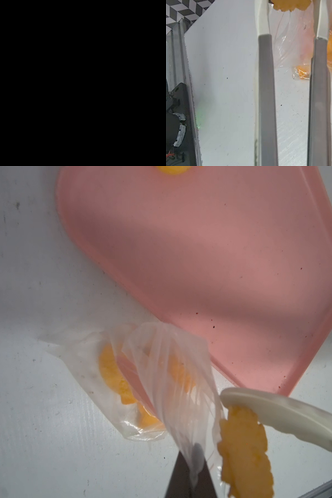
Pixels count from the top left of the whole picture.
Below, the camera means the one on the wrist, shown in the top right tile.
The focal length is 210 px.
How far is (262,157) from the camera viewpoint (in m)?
0.081

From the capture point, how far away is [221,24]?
0.443 meters

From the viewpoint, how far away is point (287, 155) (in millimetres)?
242

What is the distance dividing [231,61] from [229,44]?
42 mm

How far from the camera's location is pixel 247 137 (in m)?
0.293

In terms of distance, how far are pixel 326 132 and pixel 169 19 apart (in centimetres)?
58.1

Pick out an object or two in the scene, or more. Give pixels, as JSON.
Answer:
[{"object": "clear bag", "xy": [310, 38]}]

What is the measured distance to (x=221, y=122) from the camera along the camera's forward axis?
0.337m

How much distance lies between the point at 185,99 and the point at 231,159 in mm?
161

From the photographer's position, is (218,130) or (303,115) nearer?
(303,115)

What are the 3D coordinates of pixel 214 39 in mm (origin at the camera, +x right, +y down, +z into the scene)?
(-66, -83, 438)

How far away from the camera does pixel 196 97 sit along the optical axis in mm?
404

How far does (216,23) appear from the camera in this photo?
0.456m

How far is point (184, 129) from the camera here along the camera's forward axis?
375 millimetres

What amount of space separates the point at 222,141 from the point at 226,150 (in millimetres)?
17

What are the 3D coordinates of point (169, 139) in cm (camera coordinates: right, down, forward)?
(-12.4, 8.6, 36.2)
